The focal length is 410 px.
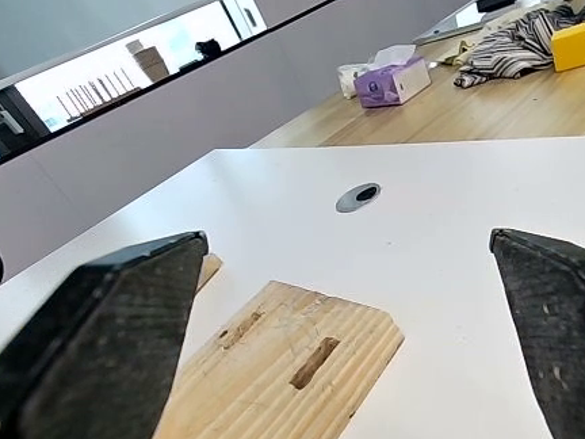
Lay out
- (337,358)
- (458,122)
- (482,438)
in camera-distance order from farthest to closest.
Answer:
(458,122), (337,358), (482,438)

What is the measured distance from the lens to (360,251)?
1.262ft

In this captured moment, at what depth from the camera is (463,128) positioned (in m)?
0.528

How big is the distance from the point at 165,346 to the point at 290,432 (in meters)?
0.159

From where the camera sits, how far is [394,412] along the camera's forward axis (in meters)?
0.223

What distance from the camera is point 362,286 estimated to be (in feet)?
1.109

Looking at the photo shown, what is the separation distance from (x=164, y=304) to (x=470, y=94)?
2.133 ft

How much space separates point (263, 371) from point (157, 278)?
8.02 inches

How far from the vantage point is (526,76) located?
56.8 cm

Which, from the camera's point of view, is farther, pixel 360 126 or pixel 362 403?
pixel 360 126

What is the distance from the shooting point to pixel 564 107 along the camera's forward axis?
446 mm

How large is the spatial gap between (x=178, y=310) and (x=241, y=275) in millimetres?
376

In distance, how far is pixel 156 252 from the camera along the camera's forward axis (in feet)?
0.272

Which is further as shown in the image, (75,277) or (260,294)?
(260,294)

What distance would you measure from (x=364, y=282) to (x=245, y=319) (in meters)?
0.102

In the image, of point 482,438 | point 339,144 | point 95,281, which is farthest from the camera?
point 339,144

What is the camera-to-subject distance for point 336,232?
43.9 centimetres

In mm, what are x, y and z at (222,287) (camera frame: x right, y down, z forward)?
(-75, 75, 458)

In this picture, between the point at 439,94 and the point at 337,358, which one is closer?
the point at 337,358

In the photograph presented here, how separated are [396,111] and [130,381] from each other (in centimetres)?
73.3

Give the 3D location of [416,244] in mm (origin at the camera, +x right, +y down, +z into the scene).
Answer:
(108, 22, 349)

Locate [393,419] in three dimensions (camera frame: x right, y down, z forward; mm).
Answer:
(56, 110, 219)

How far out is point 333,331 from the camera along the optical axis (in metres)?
0.267
